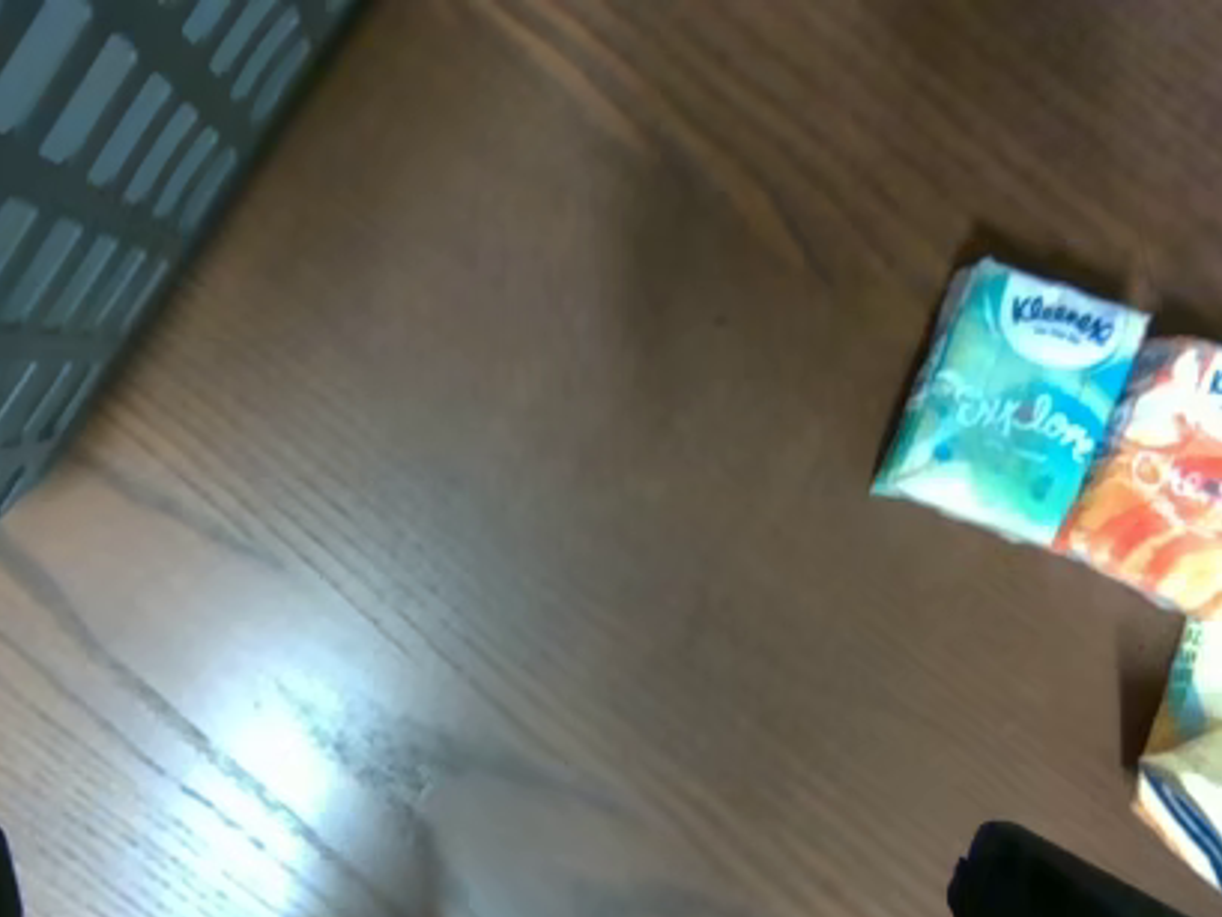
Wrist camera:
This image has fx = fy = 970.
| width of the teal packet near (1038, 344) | 5.4 cm |
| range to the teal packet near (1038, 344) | 28.1 cm |
